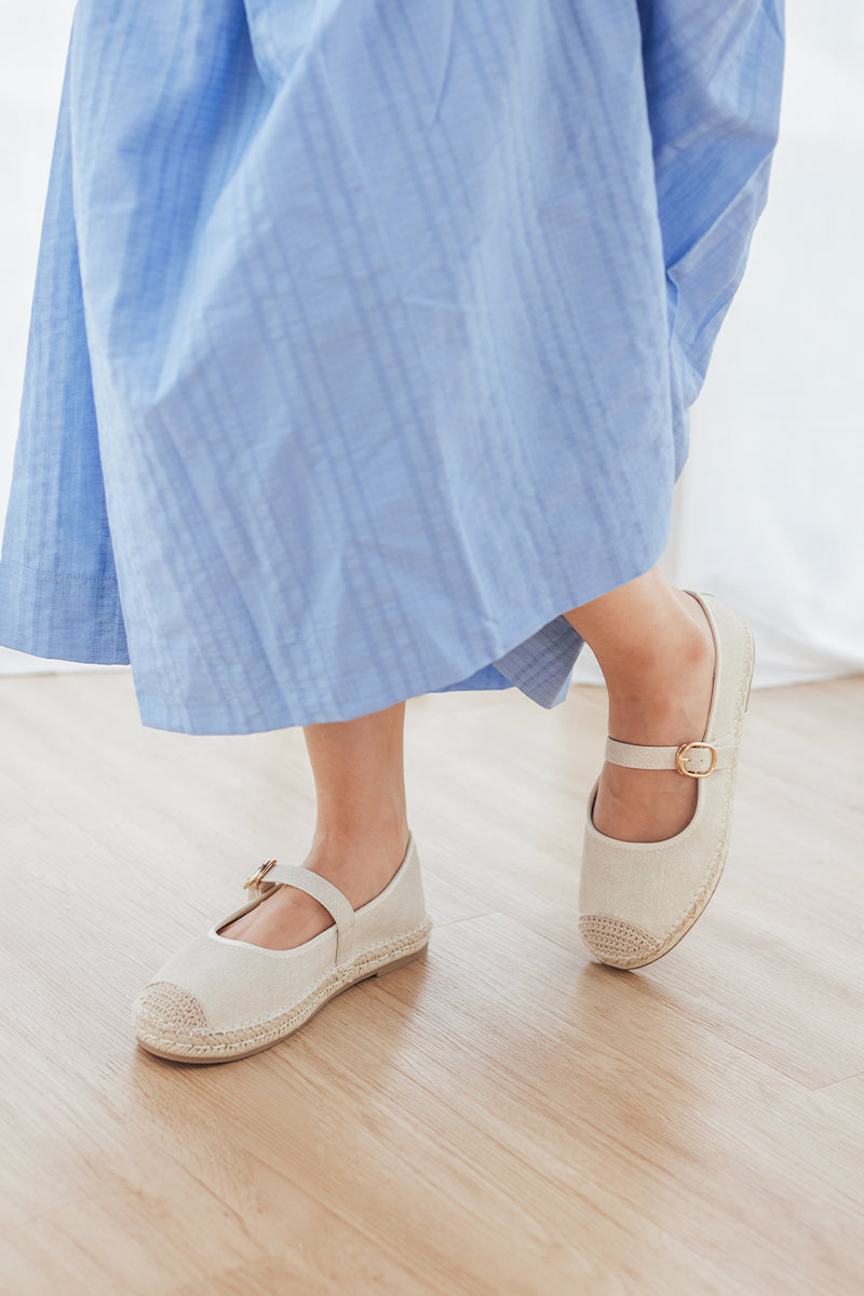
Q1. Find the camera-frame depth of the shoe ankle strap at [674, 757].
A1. 45.0 inches

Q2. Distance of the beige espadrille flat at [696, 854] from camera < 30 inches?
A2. no

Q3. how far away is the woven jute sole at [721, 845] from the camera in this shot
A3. 45.5 inches

